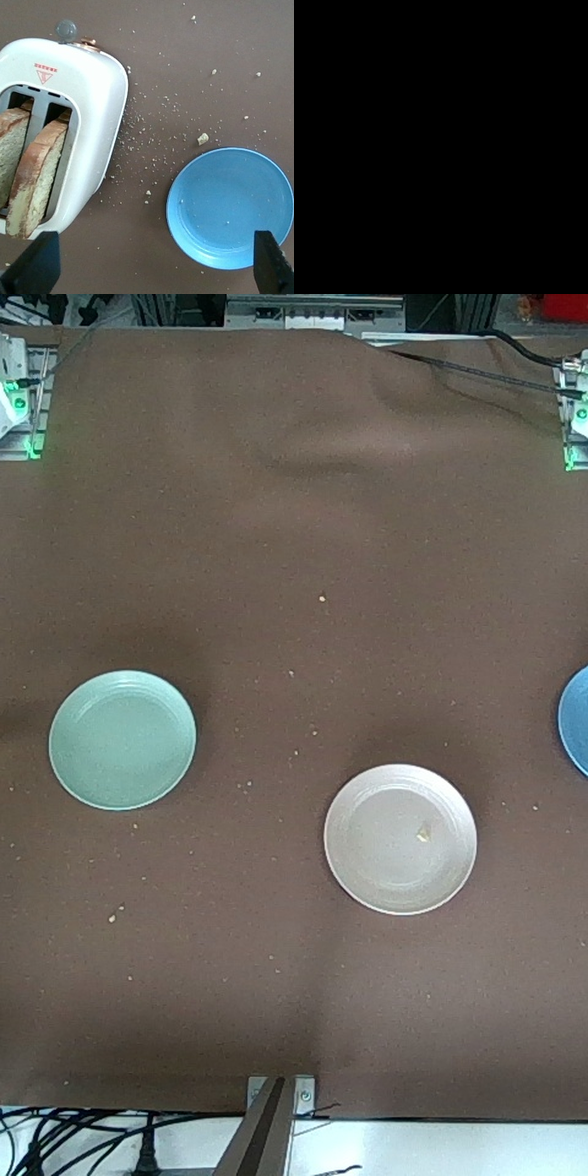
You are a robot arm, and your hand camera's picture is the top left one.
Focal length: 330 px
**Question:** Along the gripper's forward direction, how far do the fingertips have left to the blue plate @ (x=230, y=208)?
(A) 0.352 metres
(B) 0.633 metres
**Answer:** (A) 0.352 metres

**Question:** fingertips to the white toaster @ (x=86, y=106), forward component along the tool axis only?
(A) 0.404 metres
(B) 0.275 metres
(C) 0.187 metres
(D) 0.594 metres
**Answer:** (C) 0.187 metres

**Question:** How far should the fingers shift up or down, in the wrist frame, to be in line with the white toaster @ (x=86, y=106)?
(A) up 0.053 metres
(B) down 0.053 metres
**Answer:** (A) up 0.053 metres

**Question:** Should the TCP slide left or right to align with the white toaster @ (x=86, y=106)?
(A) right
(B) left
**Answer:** (B) left

